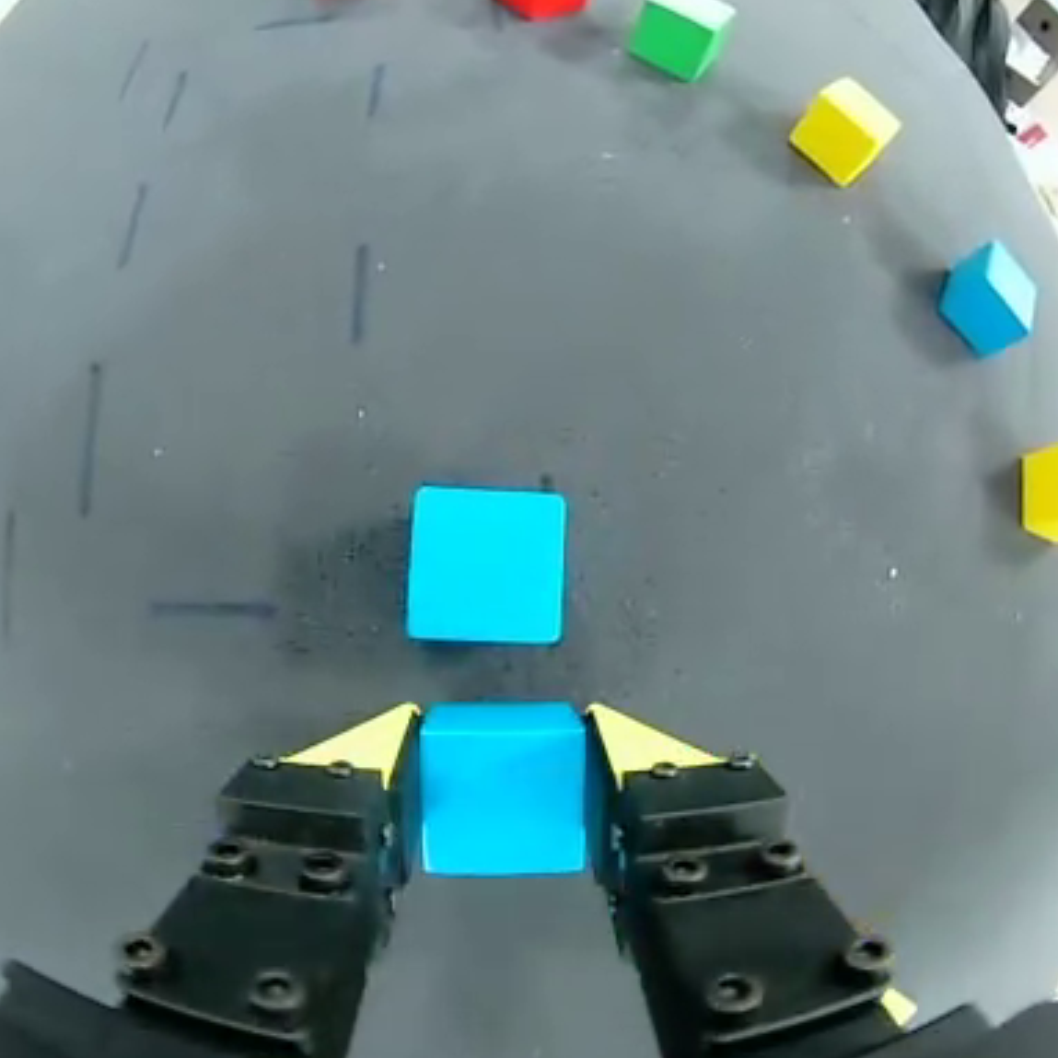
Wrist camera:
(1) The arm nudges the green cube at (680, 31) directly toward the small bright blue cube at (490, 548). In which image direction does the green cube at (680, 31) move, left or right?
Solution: Left
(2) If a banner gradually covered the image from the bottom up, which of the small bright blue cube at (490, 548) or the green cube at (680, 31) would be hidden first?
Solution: The small bright blue cube
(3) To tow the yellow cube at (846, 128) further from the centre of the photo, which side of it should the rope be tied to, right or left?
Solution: Right
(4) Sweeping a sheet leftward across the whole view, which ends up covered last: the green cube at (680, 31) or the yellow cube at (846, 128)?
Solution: The green cube
